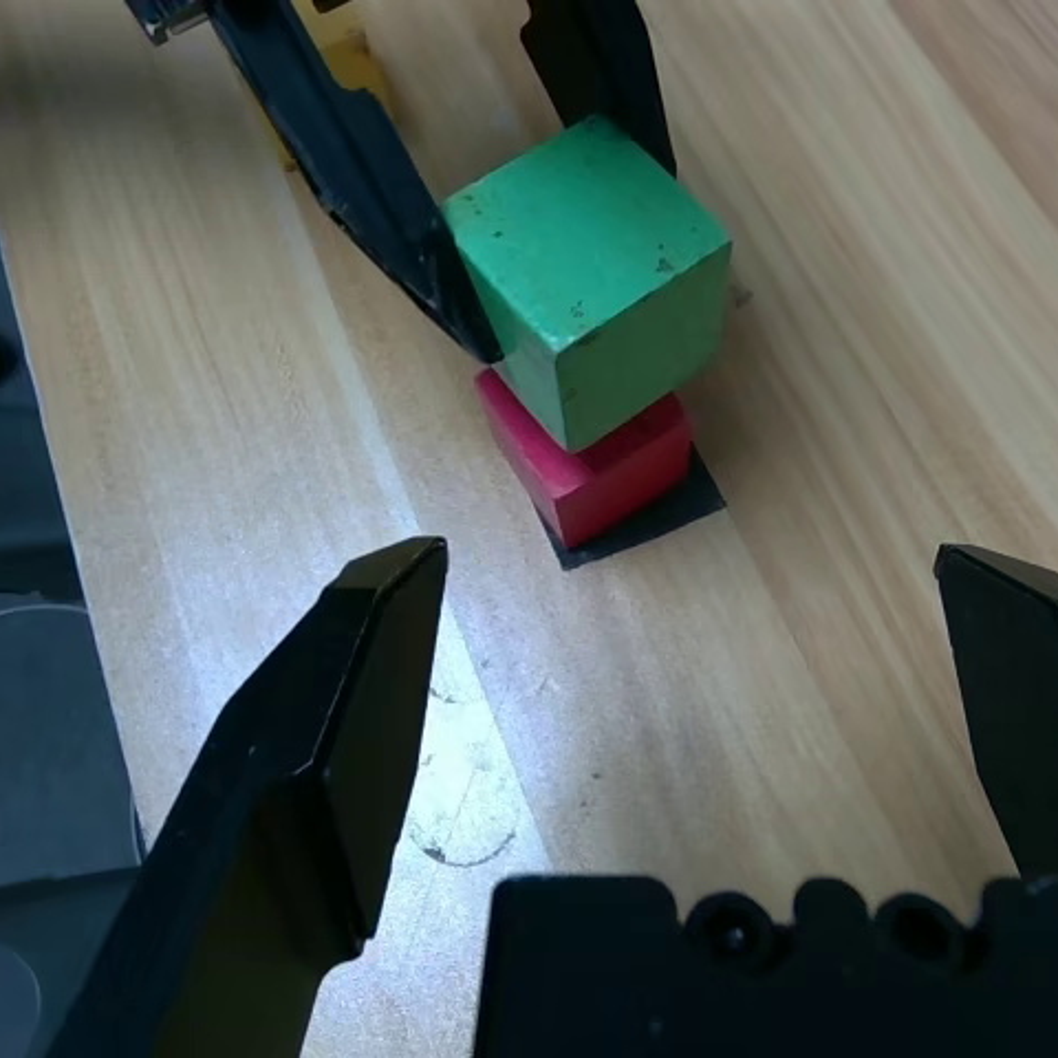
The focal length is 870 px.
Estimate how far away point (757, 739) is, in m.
0.225
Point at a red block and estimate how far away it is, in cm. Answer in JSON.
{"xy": [583, 490], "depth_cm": 21.4}
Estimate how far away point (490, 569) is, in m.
0.244
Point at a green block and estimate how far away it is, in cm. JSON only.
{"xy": [598, 263], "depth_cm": 16.1}
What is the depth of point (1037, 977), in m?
0.056
